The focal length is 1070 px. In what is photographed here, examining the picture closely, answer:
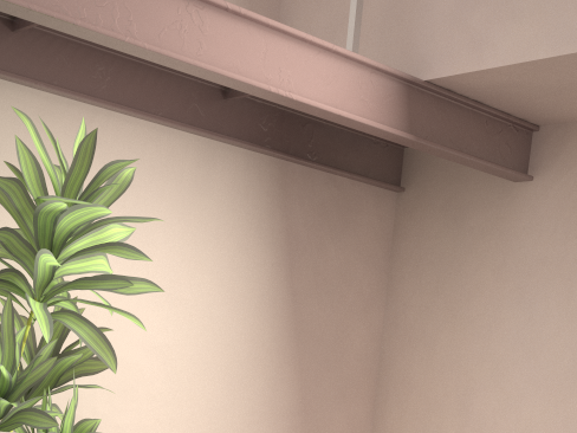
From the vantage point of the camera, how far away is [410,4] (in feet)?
13.8

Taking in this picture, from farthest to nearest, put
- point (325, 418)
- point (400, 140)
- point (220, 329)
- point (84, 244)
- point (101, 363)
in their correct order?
point (325, 418), point (220, 329), point (400, 140), point (101, 363), point (84, 244)

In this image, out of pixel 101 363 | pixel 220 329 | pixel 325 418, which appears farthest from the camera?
pixel 325 418

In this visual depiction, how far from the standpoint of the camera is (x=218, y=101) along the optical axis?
4387 millimetres

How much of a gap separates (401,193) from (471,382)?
955mm

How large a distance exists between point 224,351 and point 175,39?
138 cm

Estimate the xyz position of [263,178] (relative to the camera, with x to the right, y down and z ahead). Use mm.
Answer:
(-101, -141, 4532)

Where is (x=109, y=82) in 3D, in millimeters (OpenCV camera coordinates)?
(-623, -440, 4074)

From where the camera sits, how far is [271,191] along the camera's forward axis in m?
4.56

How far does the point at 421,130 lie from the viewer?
411cm

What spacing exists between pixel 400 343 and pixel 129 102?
1.59 m

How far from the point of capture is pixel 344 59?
12.7ft

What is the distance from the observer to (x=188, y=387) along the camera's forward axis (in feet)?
13.9

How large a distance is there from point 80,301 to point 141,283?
18cm

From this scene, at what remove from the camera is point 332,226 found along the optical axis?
15.7 feet

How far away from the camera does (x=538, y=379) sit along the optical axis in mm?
4264

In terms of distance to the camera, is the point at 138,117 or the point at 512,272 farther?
the point at 512,272

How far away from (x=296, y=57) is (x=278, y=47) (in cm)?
8

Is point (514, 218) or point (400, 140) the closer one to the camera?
point (400, 140)

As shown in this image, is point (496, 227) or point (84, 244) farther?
point (496, 227)

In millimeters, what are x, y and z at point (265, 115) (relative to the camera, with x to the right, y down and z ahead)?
(-89, -373, 4539)

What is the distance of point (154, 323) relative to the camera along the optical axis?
414 centimetres

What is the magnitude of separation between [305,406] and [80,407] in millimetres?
1104
